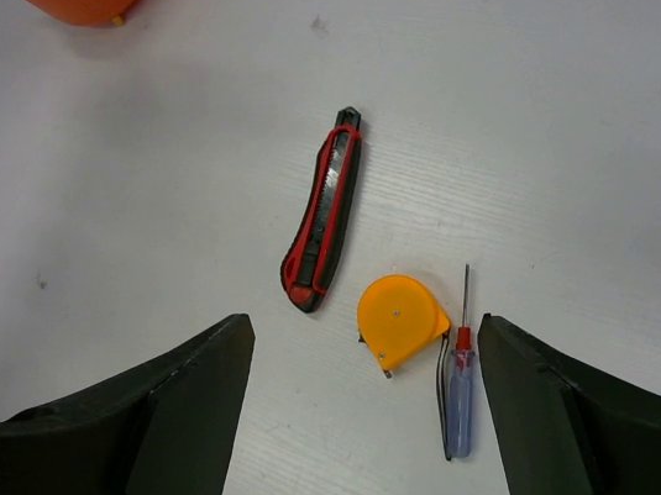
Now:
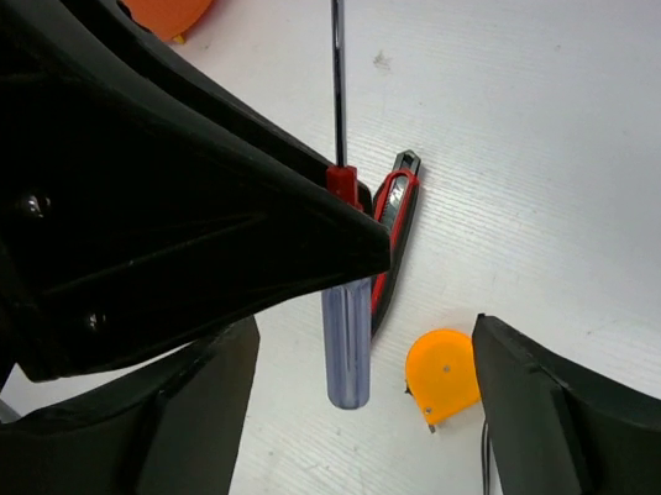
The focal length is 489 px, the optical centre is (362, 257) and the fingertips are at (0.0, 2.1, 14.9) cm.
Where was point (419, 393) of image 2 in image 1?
[372, 340]
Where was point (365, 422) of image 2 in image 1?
[323, 377]
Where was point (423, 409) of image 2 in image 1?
[377, 355]
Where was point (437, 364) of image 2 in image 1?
[388, 310]
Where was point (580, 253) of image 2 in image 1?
[519, 191]
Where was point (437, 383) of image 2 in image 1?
[389, 328]
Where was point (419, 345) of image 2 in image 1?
[369, 293]
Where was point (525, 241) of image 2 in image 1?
[467, 184]
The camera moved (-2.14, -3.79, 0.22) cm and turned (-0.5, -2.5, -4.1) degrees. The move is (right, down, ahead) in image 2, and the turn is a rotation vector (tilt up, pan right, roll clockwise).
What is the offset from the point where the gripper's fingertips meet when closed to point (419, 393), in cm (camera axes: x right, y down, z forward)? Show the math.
Same point in image 1: (372, 340)
Lens distortion: small
With the camera's turn undone = (372, 340) rotated by (0.5, 2.5, 4.1) degrees = (388, 337)
Disparity in y = 337 - 393 = -56 px
Pixels from centre = 337 - 257 = 80 px
Depth = (focal length * move down - pixels from centre * move ahead) / disparity = (489 * (-3.79) - 80 * 0.22) / (-56) = (-1853.31 - 17.6) / (-56) = -1870.91 / (-56) = 33.4 cm
Right of the camera = (x - centre x) * depth / focal length = (419 - 362) * 33.4 / 489 = 3.9 cm
Down from the camera = (y - centre y) * depth / focal length = (393 - 257) * 33.4 / 489 = 9.3 cm
From the fingertips = (right, down, depth) - fingertips = (3.9, 9.3, 33.4) - (0.0, 2.1, 14.9) = (3.9, 7.2, 18.5) cm
Between the fingers? no
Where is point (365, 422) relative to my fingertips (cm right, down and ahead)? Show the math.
Same point in image 1: (323, 377)
Lens distortion: small
With the camera's turn undone = (323, 377) rotated by (0.5, 2.5, 4.1) degrees = (336, 370)
Disparity in y = 370 - 422 = -52 px
Pixels from centre = 370 - 257 = 113 px
Depth = (focal length * move down - pixels from centre * move ahead) / disparity = (489 * (-3.79) - 113 * 0.22) / (-52) = (-1853.31 - 24.86) / (-52) = -1878.17 / (-52) = 36.1 cm
Right of the camera: about 0.2 cm
Down from the camera: about 12.3 cm
From the fingertips = (right, down, depth) - fingertips = (0.2, 12.3, 36.1) - (0.0, 2.1, 14.9) = (0.2, 10.2, 21.2) cm
Between the fingers? no
